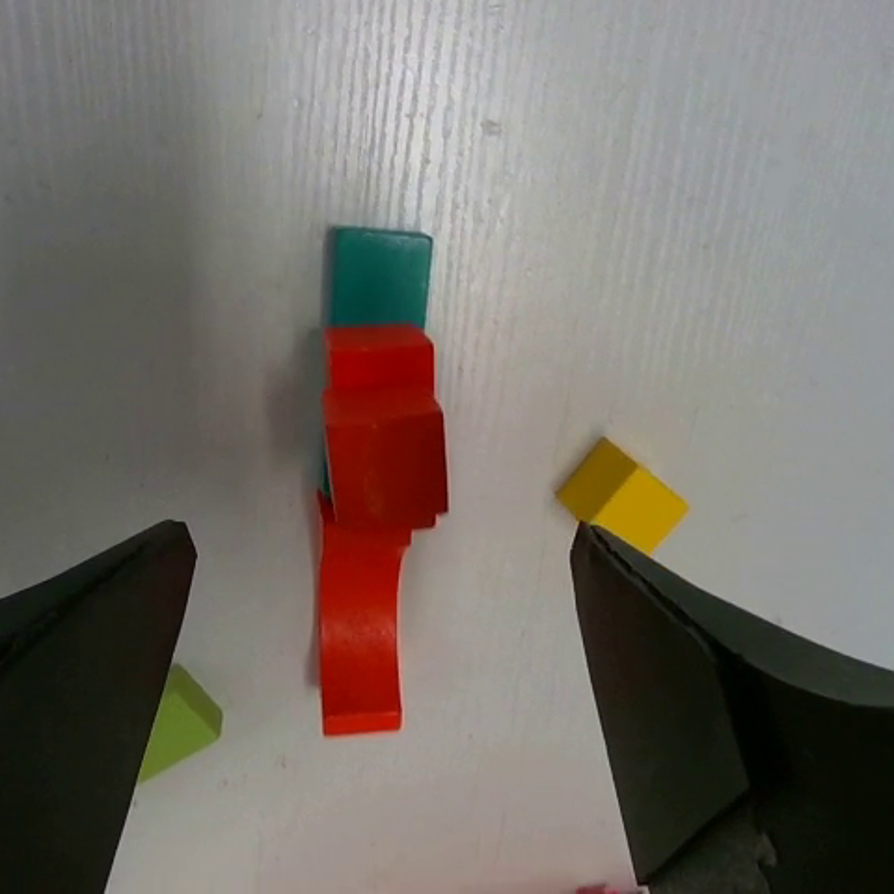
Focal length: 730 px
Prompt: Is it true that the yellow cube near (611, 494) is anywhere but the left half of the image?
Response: yes

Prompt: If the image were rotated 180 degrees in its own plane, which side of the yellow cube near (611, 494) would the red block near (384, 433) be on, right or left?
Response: right

